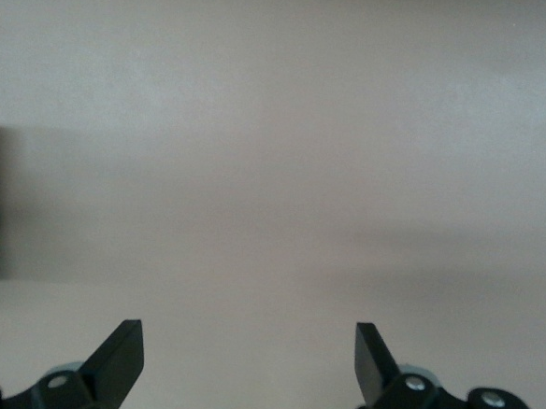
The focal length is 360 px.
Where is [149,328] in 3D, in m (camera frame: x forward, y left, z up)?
(0.610, 0.208, -0.208)

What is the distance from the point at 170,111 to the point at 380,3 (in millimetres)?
349

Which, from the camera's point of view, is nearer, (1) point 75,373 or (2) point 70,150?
(1) point 75,373

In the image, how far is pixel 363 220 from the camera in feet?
1.874

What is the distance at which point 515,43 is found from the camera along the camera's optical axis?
0.523 metres

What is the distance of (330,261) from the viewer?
583 millimetres

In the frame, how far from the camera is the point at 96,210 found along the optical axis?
0.579 metres

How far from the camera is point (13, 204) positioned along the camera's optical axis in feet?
1.904

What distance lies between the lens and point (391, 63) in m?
0.532

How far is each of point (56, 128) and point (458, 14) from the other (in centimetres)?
63.0

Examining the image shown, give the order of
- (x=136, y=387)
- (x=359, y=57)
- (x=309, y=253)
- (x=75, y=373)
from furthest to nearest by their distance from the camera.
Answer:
(x=136, y=387), (x=309, y=253), (x=359, y=57), (x=75, y=373)

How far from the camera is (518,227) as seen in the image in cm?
56.7

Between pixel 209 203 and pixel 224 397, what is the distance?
0.341 metres

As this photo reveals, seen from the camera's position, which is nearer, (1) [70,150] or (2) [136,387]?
(1) [70,150]

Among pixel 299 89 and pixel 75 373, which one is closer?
pixel 75 373

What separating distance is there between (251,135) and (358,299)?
0.315 metres

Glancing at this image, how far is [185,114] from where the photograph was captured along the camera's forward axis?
551mm

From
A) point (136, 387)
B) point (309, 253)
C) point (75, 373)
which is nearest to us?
point (75, 373)

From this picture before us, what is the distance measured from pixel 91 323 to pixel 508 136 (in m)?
0.736

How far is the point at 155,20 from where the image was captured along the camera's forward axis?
529 millimetres

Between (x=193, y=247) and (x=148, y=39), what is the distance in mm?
325

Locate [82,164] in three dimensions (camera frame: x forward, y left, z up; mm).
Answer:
(567, 298, 62)

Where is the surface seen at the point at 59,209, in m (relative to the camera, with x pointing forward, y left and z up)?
(0.580, 0.342, -0.008)
